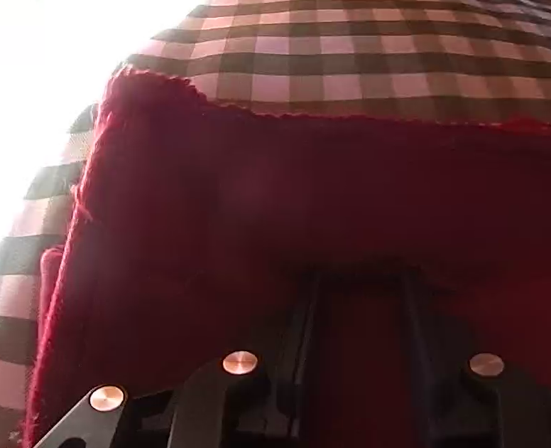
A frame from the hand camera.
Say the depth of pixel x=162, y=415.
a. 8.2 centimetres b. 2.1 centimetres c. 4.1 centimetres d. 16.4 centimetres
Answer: a.
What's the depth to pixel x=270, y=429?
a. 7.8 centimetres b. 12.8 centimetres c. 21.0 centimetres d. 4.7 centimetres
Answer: a.
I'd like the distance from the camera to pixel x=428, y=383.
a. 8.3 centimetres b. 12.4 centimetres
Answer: a.
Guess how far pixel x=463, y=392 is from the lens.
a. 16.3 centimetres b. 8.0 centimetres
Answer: b.
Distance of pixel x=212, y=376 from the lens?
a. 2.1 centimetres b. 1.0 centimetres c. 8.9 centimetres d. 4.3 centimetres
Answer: c.
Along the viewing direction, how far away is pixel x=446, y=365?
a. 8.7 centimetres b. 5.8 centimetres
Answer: a.
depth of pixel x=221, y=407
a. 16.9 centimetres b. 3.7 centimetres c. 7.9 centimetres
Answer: c.
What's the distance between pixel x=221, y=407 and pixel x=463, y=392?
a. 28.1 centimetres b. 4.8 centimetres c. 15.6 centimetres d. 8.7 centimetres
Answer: b.
